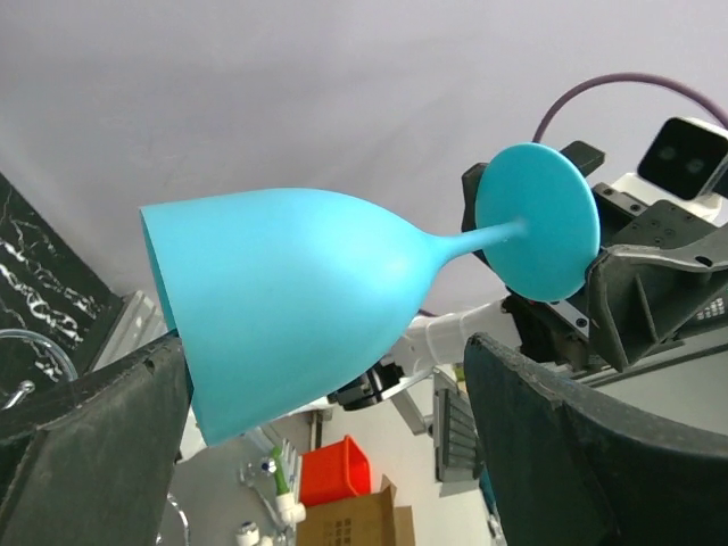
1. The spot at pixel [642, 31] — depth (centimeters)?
55.6 centimeters
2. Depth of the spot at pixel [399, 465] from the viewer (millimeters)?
2761 millimeters
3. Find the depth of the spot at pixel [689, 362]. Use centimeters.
269.7 centimeters
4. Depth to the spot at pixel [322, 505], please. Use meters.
2.441 meters
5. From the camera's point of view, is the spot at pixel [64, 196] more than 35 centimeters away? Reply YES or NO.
YES
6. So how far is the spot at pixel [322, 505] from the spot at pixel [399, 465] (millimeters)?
526 millimeters
